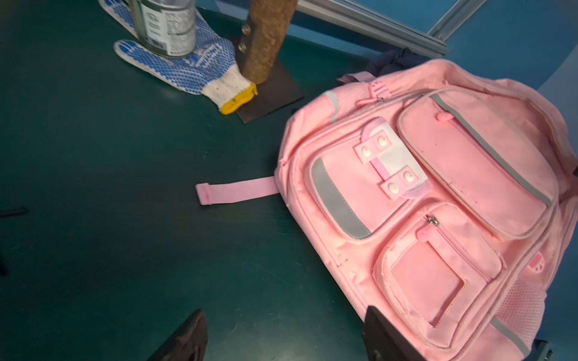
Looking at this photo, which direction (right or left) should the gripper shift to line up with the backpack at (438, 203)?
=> right
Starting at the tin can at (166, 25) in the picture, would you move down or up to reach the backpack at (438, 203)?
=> down
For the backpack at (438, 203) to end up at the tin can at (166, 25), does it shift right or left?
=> left
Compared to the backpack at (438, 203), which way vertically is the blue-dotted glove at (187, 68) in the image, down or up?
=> up
